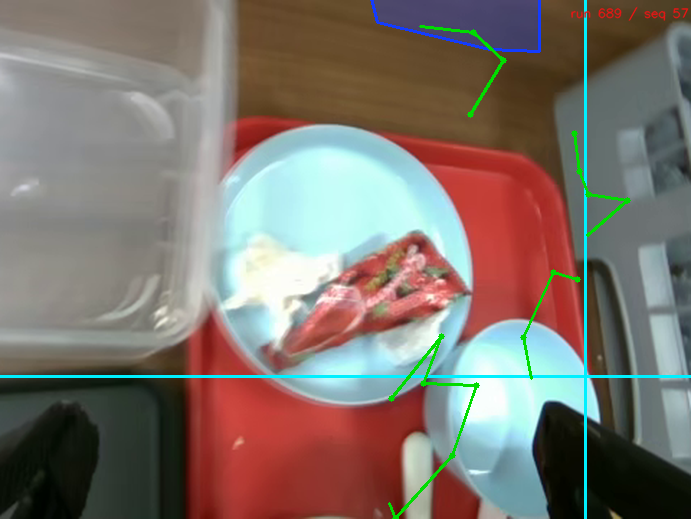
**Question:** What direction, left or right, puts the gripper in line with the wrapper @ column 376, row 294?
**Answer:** Right

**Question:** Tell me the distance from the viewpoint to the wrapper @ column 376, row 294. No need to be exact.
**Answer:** 30 cm

